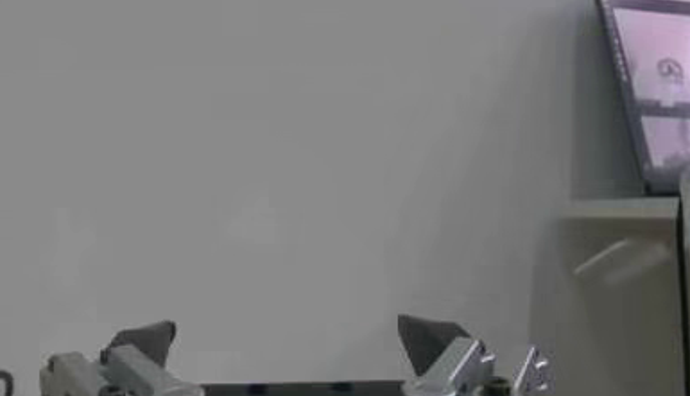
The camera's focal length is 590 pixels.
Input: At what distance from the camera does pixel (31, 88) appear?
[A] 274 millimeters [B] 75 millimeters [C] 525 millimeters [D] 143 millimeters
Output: C
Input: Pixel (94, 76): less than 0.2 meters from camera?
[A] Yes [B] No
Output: B
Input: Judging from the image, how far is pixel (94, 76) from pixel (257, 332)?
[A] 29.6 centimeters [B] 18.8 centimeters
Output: A
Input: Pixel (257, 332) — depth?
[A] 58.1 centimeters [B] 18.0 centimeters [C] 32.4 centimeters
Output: A
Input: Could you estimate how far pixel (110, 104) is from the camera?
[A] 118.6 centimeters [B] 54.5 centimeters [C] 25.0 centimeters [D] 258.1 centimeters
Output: B
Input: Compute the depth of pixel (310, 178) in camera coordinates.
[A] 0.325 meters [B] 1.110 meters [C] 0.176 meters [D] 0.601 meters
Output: D
